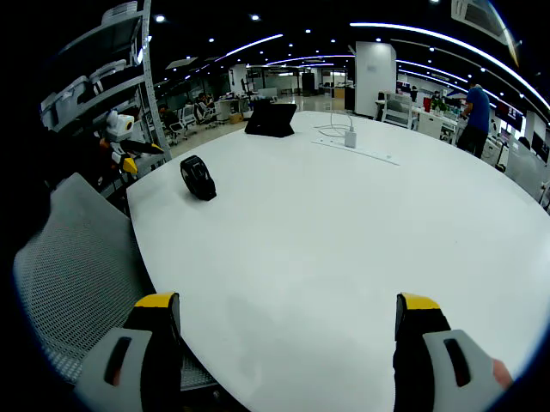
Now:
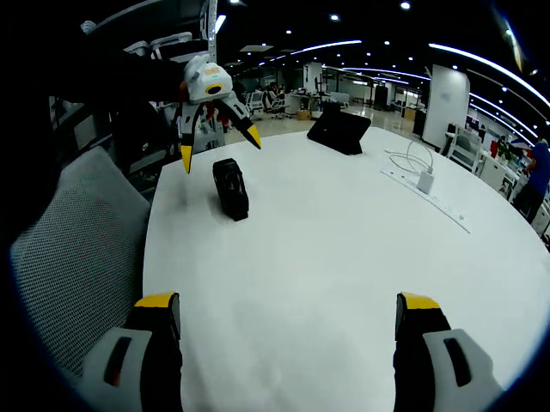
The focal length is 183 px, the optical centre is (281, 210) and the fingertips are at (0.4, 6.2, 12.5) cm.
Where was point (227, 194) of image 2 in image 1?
[196, 182]
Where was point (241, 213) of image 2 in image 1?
[211, 192]
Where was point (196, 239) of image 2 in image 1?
[177, 229]
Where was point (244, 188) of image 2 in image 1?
[209, 175]
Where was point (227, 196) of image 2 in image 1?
[197, 184]
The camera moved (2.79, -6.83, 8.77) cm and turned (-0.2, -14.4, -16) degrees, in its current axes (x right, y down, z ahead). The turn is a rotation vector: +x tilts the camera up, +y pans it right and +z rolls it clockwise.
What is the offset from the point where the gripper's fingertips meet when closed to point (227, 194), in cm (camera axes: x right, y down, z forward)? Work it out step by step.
Same point in image 1: (196, 182)
Lens distortion: too large to triangulate
Depth ~ 28.4 cm
Right of the camera ~ -8.8 cm
Down from the camera ~ -2.6 cm
Offset = (right, down, depth) - fingertips = (-8.8, -2.6, 28.4) - (0.4, 6.2, 12.5) = (-9.2, -8.8, 15.9) cm
Between the fingers? no
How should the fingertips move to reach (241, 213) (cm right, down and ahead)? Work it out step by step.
Same point in image 1: (211, 192)
Lens distortion: small
Corrected for the turn = (211, 192) rotated by (0.2, 14.4, 16) degrees = (267, 181)
Disparity in y = 181 - 213 = -32 px
Pixels from centre = 181 - 210 = -29 px
Depth = (focal length * move down - pixels from centre * move ahead) / disparity = (183 * (-6.83) - (-29) * 8.77) / (-32) = (-1249.89 - (-254.33)) / (-32) = -995.56 / (-32) = 31.1 cm
Right of the camera ~ -7.0 cm
Down from the camera ~ 0.4 cm
Offset = (right, down, depth) - fingertips = (-7.0, 0.4, 31.1) - (0.4, 6.2, 12.5) = (-7.4, -5.8, 18.6) cm
Between the fingers? no
